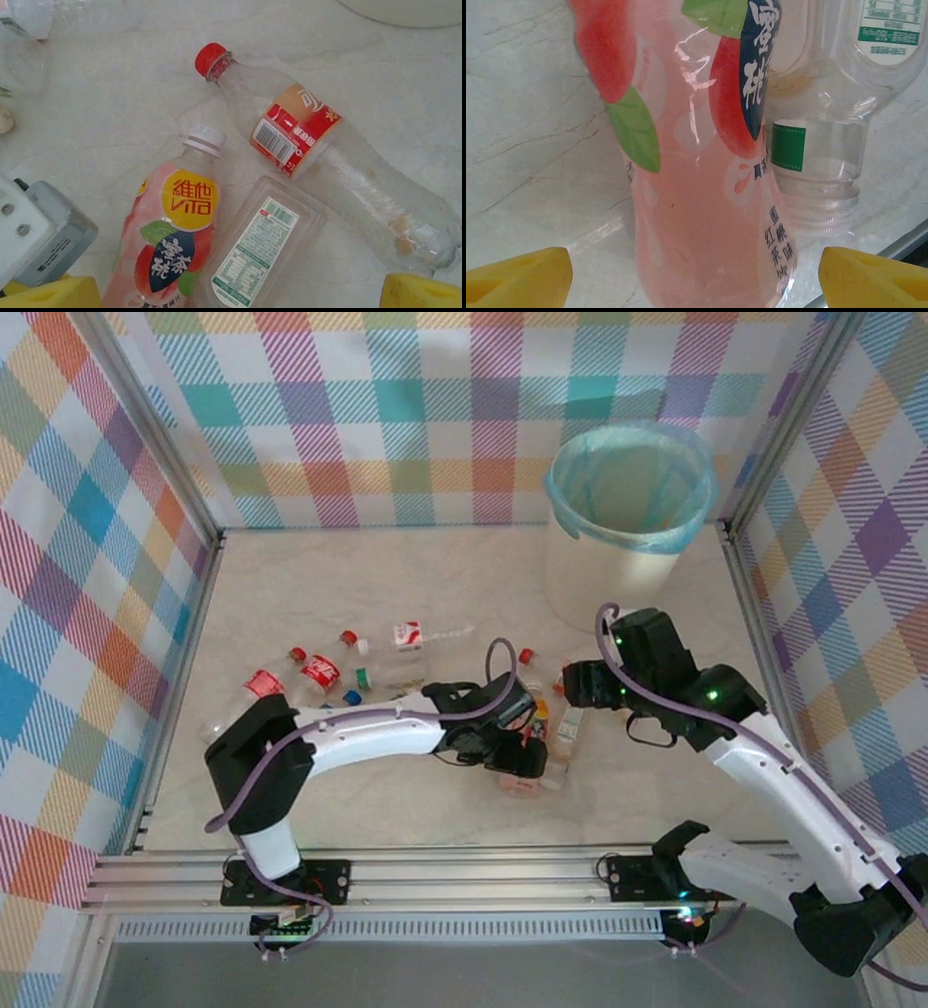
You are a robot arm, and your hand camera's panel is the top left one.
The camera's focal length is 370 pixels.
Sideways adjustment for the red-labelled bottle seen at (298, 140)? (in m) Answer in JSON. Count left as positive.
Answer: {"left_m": -0.044}
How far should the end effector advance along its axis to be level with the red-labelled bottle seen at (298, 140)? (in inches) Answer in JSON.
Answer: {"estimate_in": 6.7}
